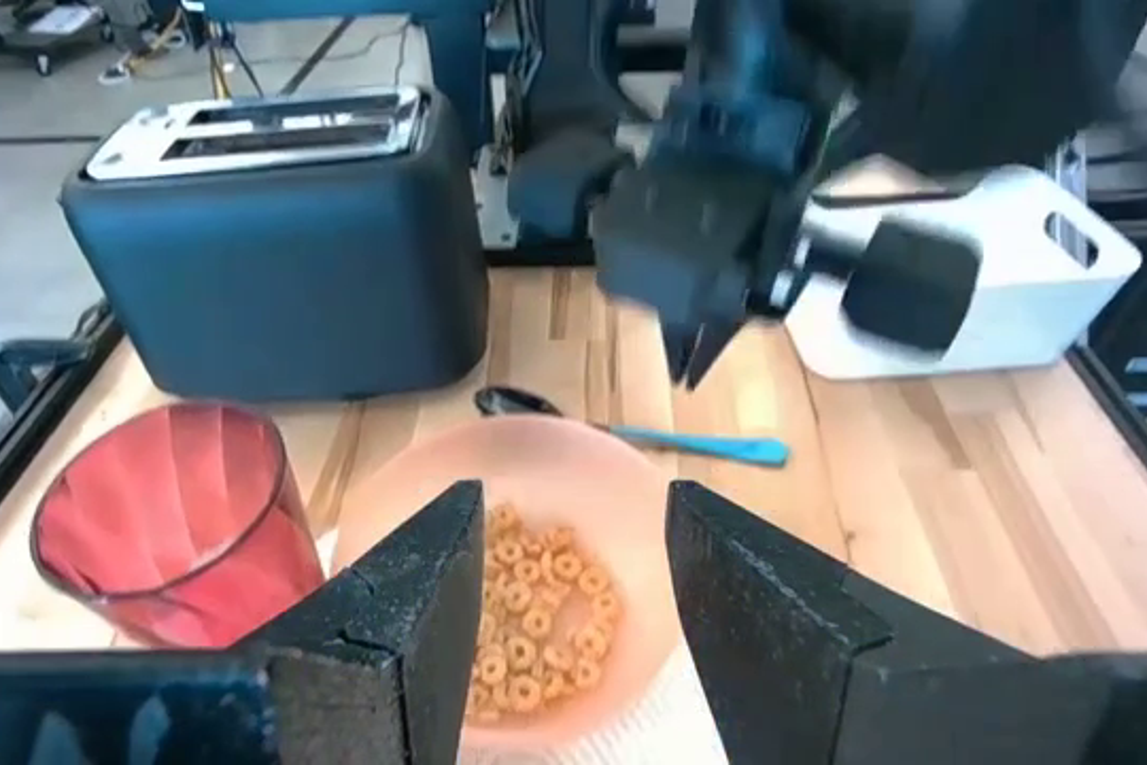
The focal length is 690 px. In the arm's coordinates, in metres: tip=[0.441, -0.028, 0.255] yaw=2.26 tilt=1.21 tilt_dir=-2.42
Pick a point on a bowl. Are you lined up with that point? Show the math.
Bowl: pixel (540, 574)
Where the gripper would land if it went straight down: below the image
Gap right in the image: about -0.012 m
Gap up in the image: about 0.149 m
Image right, in the arm's axes = (cos(yaw), sin(yaw)) = (cos(2.26), sin(2.26)) = (-0.636, 0.772)
Image up, in the arm's axes = (-sin(yaw), cos(yaw)) = (-0.772, -0.636)
Move = gap right * image right + gap up * image up = -0.012 * (-0.636, 0.772) + 0.149 * (-0.772, -0.636) = (-0.107, -0.104) m
Goal = tip + move = (0.441, -0.028) + (-0.107, -0.104) = (0.334, -0.132) m
Distance to move = sqrt((-0.107)^2 + (-0.104)^2) = 0.149 m
Lined up (within 0.02 m)? 0.149 >= 0.02, so no
